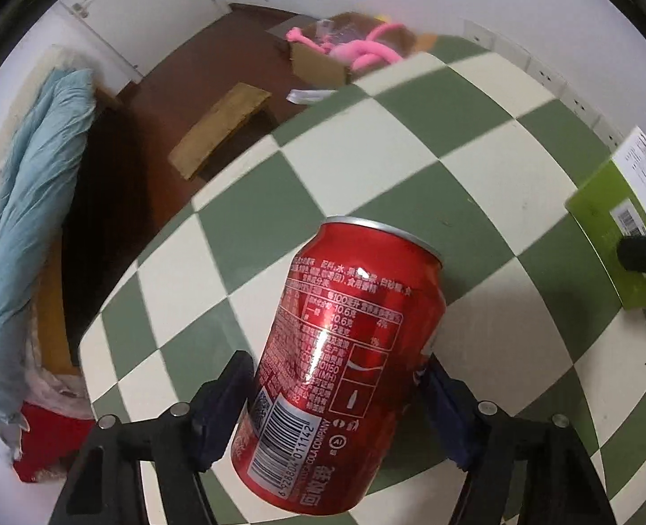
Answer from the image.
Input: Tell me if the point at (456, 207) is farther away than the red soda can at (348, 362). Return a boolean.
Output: true
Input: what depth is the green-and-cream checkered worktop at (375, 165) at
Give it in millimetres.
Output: 177 mm.
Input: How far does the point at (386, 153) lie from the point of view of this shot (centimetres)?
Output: Looks like 17.7 cm.
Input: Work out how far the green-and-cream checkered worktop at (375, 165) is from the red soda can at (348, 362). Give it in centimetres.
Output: Approximately 13.8 cm.
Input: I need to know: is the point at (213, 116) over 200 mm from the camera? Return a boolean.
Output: true
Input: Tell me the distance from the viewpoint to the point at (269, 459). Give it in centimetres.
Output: The camera is 8.2 cm from the point at (269, 459).
